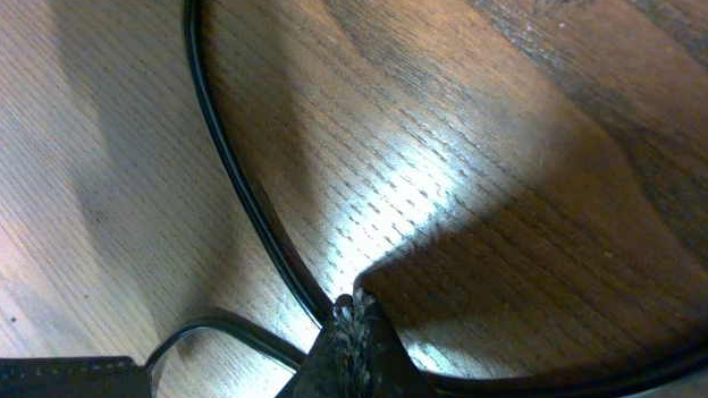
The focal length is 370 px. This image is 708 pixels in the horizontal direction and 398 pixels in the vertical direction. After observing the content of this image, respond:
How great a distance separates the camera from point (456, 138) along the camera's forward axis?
0.242ft

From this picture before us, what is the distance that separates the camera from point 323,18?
7.9 centimetres

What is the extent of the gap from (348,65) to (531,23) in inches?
1.41

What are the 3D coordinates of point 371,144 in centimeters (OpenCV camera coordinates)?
(0.4, -1.2, 8.2)

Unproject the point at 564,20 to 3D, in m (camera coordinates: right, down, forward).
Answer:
(0.035, -0.030, 0.061)

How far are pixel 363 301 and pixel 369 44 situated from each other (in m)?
0.057

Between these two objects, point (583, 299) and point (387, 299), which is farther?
point (387, 299)

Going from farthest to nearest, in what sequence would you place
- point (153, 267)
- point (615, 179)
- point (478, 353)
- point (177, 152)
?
1. point (153, 267)
2. point (177, 152)
3. point (478, 353)
4. point (615, 179)

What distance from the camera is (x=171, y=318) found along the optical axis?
0.138m

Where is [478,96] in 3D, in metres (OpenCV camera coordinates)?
(0.024, -0.019, 0.070)

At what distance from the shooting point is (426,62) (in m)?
0.072

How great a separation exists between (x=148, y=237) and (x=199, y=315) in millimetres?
33

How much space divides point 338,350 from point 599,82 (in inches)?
2.53

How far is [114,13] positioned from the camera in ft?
0.349

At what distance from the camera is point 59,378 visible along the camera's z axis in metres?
0.113

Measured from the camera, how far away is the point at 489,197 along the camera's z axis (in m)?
0.074

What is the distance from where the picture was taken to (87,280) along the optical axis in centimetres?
15.9

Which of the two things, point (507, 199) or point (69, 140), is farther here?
point (69, 140)

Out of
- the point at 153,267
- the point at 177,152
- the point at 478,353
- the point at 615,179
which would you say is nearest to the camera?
the point at 615,179

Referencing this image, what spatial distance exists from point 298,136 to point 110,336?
14.4 centimetres

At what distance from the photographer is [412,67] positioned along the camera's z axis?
74 mm

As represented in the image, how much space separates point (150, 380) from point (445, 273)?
121 mm

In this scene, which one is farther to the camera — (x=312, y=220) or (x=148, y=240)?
(x=148, y=240)
